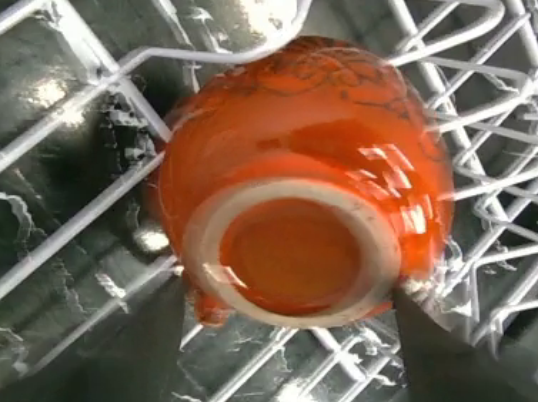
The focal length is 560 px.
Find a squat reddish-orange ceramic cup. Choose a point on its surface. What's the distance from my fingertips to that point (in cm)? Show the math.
Where the fingertips would meet: pixel (291, 288), depth ≈ 14.9 cm
Squat reddish-orange ceramic cup: pixel (304, 176), depth ≈ 12.1 cm
Forward = object depth - fingertip depth = 12.1 - 14.9 = -2.8 cm
Right of the fingertips ≈ 0.3 cm
Down from the fingertips ≈ -2.8 cm
Total distance = √(forward² + right² + down²) = √((-2.8)² + 0.3² + (-2.8)²) = 4.0 cm
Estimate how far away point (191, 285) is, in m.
0.143
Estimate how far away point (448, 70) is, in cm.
27.1
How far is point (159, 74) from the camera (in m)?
0.203
